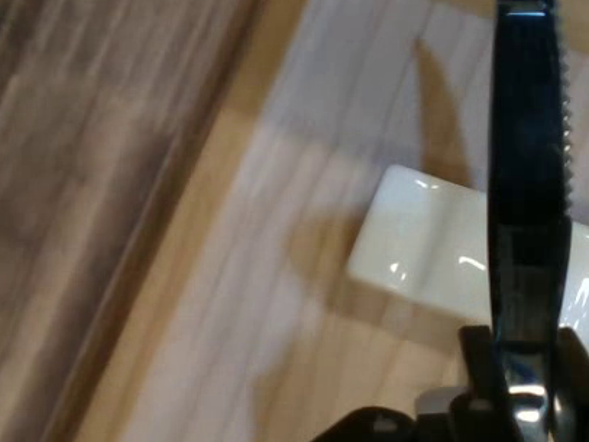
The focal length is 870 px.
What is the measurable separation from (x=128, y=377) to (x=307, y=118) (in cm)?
11.9

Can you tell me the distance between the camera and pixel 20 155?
0.236 metres

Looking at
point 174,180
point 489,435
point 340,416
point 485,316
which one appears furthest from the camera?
point 340,416

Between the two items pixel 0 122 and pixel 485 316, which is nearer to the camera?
pixel 0 122

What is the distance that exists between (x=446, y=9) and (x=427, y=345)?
0.124 metres

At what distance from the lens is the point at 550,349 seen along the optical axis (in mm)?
167

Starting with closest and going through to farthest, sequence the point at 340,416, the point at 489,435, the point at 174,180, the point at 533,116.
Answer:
the point at 489,435, the point at 533,116, the point at 174,180, the point at 340,416

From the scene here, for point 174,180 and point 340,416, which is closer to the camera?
point 174,180

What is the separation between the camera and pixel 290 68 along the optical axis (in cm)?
33.4

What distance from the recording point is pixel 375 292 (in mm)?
318

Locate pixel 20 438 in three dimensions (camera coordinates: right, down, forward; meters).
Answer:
(-0.068, 0.055, 0.228)

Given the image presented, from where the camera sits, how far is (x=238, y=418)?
32.6 cm

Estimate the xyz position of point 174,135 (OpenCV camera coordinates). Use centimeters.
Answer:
(-3.0, -2.2, 22.4)

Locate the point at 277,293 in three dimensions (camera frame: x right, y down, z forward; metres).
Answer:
(-0.006, 0.027, 0.327)

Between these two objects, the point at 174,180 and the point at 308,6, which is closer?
the point at 174,180

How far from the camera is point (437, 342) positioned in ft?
1.018

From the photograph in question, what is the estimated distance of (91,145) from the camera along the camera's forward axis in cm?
23.0

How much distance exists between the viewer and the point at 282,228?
32.9 cm

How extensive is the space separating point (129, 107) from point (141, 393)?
0.471 feet

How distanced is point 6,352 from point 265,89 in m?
0.148

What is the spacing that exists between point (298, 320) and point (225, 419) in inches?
1.79

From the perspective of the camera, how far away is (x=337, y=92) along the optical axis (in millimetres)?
329
